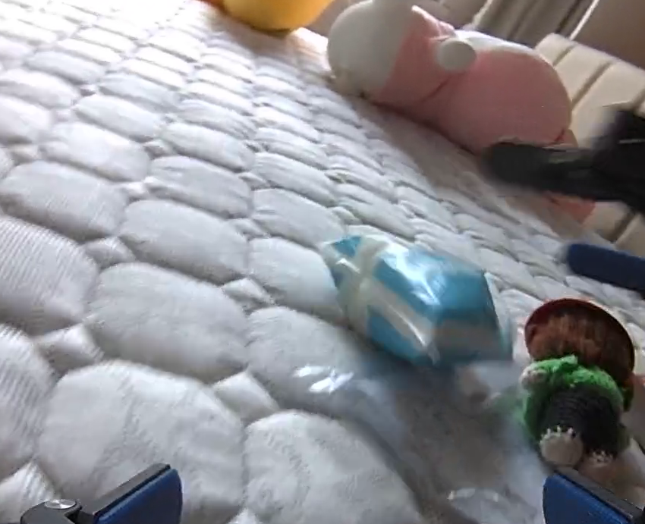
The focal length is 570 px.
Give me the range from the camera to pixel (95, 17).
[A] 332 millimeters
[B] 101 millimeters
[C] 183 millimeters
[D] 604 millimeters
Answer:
D
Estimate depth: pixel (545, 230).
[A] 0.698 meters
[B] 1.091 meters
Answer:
A
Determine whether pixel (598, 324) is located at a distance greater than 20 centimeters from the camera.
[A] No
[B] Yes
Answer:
B
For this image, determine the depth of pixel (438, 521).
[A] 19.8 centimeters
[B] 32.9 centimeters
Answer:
A
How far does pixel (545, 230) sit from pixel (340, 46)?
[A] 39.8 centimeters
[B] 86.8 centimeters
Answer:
A
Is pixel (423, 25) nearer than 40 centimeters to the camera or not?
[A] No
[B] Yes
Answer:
A
